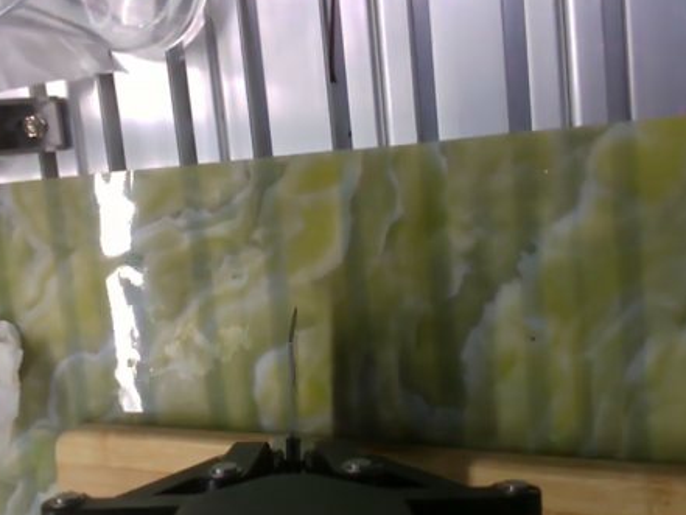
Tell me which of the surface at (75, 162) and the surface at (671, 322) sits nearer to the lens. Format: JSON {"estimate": "surface at (671, 322)"}
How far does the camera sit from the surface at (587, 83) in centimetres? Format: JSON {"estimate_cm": 30.7}
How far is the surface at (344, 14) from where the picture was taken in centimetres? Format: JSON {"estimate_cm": 32.5}
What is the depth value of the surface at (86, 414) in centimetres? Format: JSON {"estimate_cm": 38.3}
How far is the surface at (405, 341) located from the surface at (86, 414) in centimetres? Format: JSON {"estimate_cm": 18.3}
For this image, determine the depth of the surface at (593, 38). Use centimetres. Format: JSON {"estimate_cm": 30.4}
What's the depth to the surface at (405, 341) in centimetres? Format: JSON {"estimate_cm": 33.8}
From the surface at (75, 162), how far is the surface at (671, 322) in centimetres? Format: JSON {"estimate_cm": 29.7}
